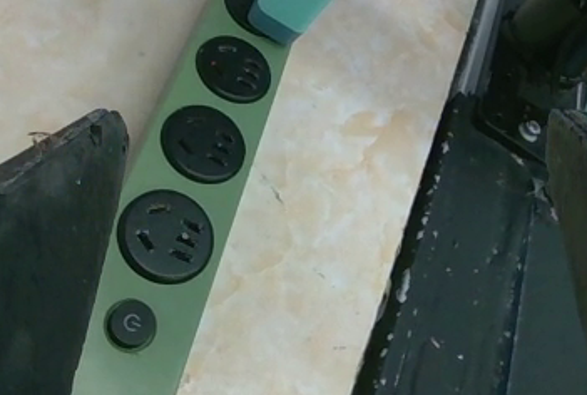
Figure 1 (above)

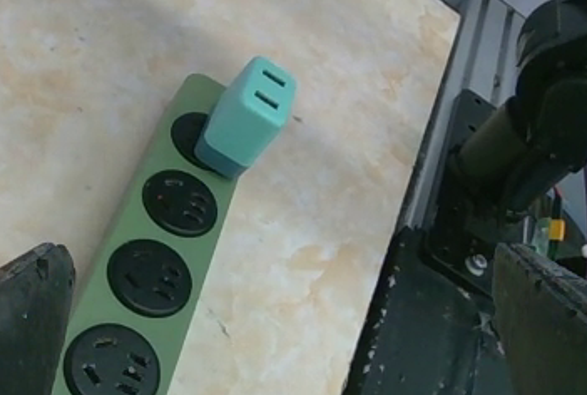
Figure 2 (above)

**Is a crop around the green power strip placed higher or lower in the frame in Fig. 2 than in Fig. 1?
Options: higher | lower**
lower

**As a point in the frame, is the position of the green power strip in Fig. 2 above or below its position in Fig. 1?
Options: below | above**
below

